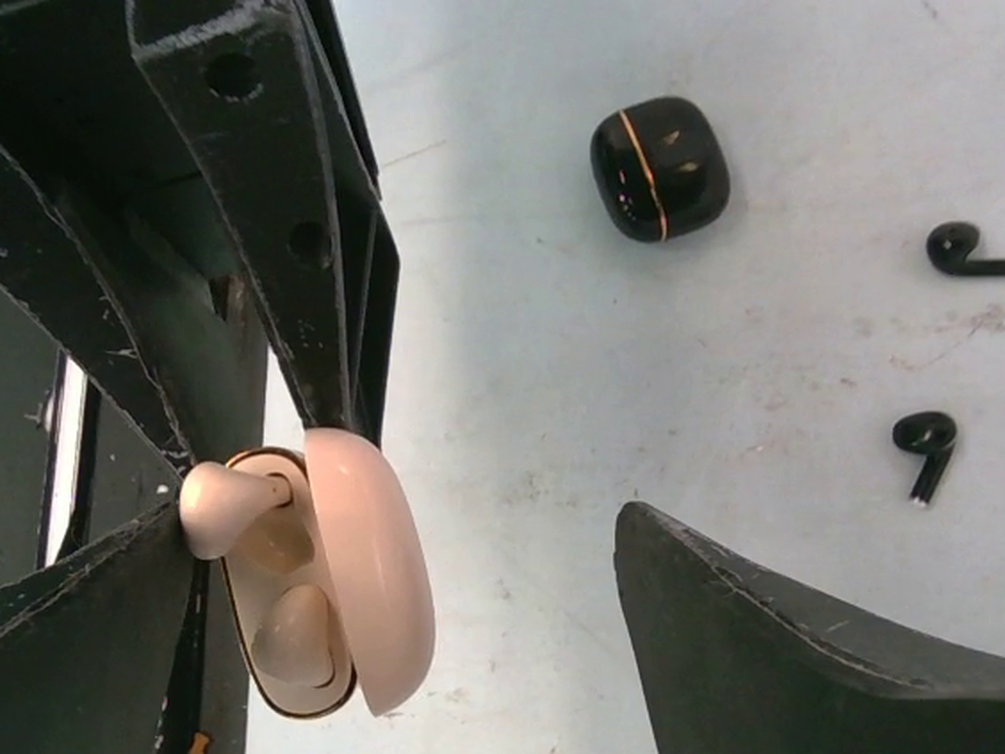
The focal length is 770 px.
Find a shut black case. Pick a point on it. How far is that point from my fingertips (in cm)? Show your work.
Where the fingertips would meet: at (399, 521), depth ≈ 14.9 cm
Shut black case: at (660, 164), depth ≈ 27.6 cm
Forward = object depth - fingertip depth = 27.6 - 14.9 = 12.7 cm
Right of the fingertips ≈ 9.3 cm
Down from the fingertips ≈ -11.3 cm
Straight-line distance = √(forward² + right² + down²) = √(12.7² + 9.3² + (-11.3)²) = 19.4 cm
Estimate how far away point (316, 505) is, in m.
0.133
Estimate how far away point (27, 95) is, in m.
0.116
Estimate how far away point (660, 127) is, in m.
0.279
